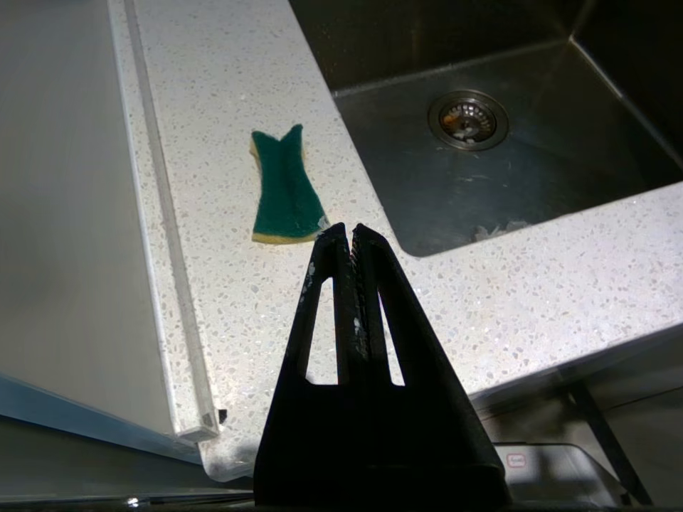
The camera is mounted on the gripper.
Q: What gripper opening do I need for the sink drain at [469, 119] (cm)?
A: approximately 11.7 centimetres
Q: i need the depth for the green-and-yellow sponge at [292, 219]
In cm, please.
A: approximately 33.4 centimetres
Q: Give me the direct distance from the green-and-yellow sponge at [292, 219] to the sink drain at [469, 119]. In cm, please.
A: approximately 48.0 centimetres
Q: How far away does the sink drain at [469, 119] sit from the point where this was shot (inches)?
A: approximately 27.5 inches
